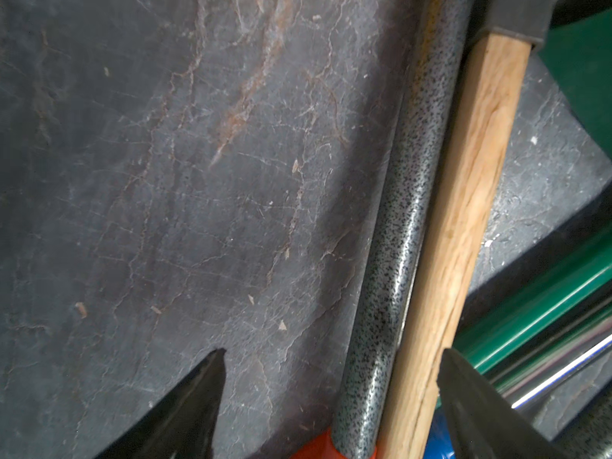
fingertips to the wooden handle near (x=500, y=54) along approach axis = 8 cm
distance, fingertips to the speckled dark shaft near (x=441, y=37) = 14 cm
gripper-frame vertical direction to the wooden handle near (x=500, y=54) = up
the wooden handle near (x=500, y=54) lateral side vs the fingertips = right
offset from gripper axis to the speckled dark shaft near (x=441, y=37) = 5 cm right; 11 cm up
